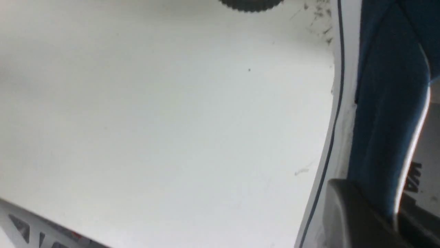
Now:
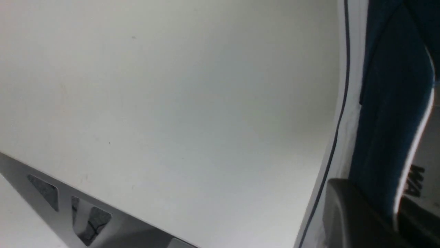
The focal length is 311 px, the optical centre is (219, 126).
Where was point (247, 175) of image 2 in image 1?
[177, 219]
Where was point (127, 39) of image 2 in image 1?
[105, 127]
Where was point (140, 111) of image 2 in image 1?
[109, 175]
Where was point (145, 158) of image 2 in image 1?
[110, 206]
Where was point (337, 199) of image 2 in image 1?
on the gripper
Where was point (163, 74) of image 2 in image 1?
[127, 151]
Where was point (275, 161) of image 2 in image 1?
[194, 210]
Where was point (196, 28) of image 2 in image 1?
[150, 125]
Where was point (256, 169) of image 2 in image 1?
[183, 215]
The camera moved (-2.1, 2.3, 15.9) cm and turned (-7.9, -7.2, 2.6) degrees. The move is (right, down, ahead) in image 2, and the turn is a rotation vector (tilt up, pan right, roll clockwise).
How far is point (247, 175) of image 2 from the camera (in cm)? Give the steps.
In image 1: (177, 219)
Lens distortion: small
Corrected for the turn = (177, 219) rotated by (7.9, 7.2, -2.6) degrees = (220, 174)
Shift in x = 220 - 247 = -27 px
Pixels from centre = 220 - 219 = 1 px
Depth = (focal length * move right - pixels from centre * move ahead) / shift = (311 * (-2.1) - 1 * 15.9) / (-27) = (-653.1 - 15.9) / (-27) = -669 / (-27) = 24.8 cm
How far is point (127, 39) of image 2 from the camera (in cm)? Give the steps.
In image 1: (105, 127)
Lens distortion: small
Corrected for the turn = (105, 127) rotated by (7.9, 7.2, -2.6) degrees = (146, 89)
Shift in y = 89 - 39 = 50 px
Pixels from centre = 89 - 126 = -37 px
Depth = (focal length * move down - pixels from centre * move ahead) / shift = (311 * 2.3 - (-37) * 15.9) / 50 = (715.3 - (-588.3)) / 50 = 1303.6 / 50 = 26.1 cm
